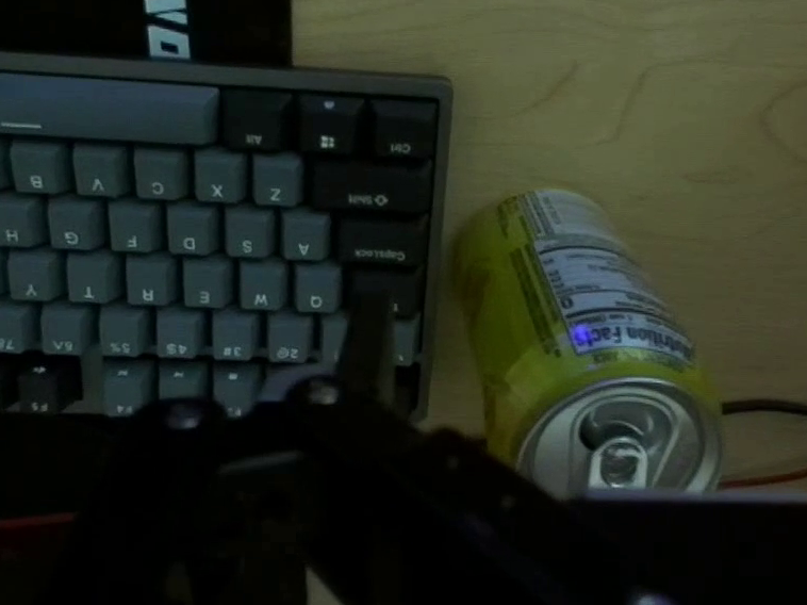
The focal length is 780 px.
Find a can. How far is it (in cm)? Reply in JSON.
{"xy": [600, 398], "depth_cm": 20.2}
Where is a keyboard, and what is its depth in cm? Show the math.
Location: (89, 230)
Endpoints: (107, 413), (118, 59)
Size in the image = sqrt((118 - 107)^2 + (413 - 59)^2) = 354 px
Physical size: about 12.8 cm
Depth = focal length * physical size / size in the image = 780 * 12.8 / 354 = 28.2 cm
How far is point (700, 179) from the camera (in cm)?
30.8
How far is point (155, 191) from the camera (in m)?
0.266
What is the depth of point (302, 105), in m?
0.264
